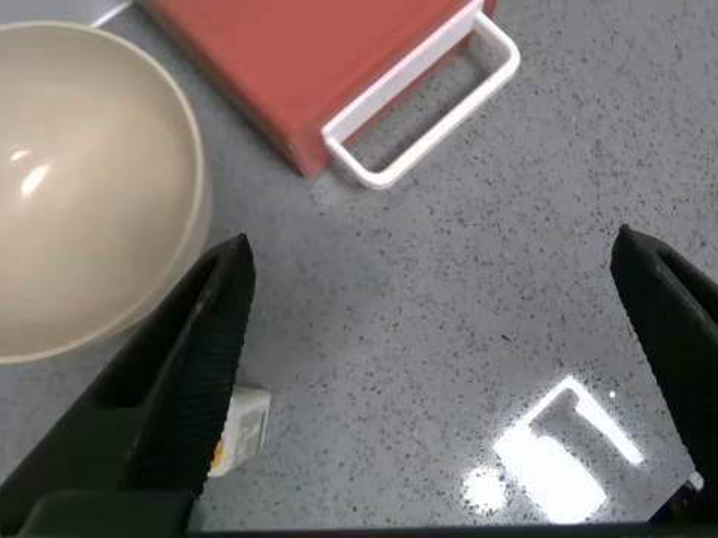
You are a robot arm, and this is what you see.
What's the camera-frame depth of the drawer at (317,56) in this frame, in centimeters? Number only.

30.7

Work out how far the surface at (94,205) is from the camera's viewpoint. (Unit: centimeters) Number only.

36.6

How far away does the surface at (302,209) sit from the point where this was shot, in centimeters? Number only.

36.8

